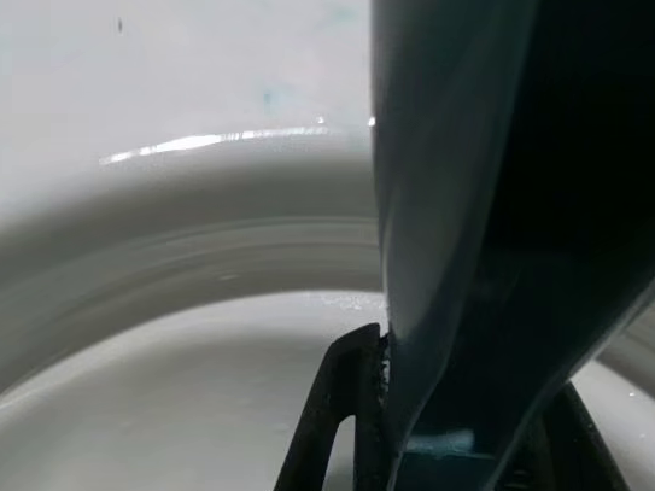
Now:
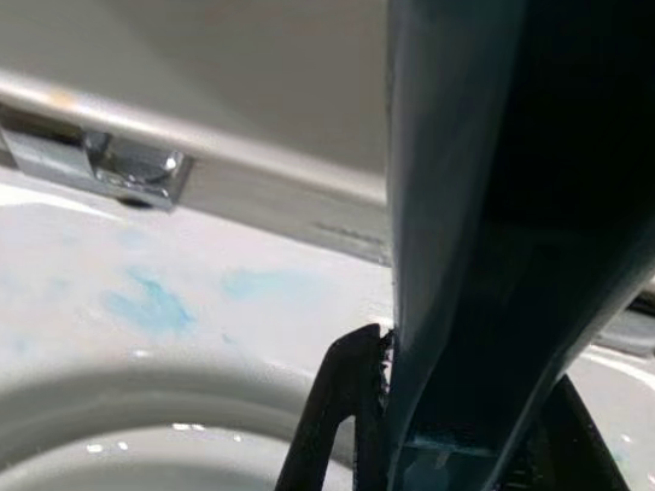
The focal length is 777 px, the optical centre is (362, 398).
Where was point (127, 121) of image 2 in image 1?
out of view
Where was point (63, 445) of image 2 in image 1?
[272, 285]
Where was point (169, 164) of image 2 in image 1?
out of view
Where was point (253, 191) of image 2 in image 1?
out of view
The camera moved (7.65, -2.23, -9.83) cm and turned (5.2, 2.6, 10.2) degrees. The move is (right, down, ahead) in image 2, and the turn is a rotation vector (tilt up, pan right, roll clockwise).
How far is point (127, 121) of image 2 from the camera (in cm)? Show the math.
In image 1: out of view, so can't triangulate
Depth by eye ≈ 21.9 cm
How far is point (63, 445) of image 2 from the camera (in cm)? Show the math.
In image 1: (272, 285)
Lens distortion: small
With the camera's turn undone = (272, 285) rotated by (-5.2, -2.6, -10.2) degrees = (225, 376)
Shift in x = 225 - 63 = 162 px
Pixels from centre = 225 - 362 = -137 px
Depth = (focal length * move right - pixels from centre * move ahead) / shift = (777 * 7.65 - (-137) * (-9.83)) / 162 = (5944.05 - 1346.71) / 162 = 4597.34 / 162 = 28.4 cm
